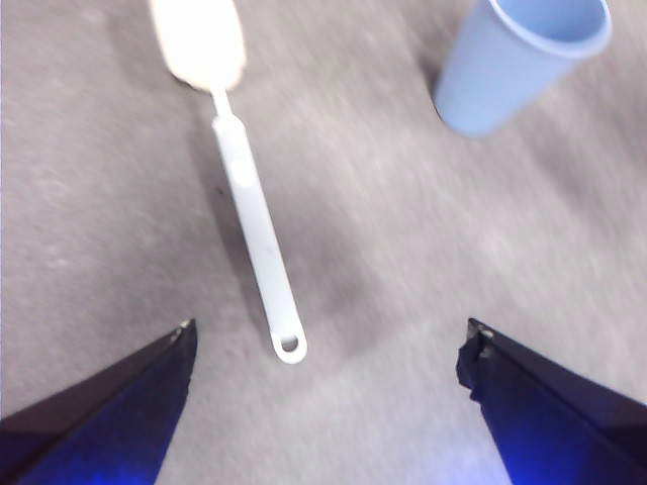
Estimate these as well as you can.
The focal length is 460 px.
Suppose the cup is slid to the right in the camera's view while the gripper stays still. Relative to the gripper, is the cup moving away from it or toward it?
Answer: away from it
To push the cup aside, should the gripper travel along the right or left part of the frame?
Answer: right
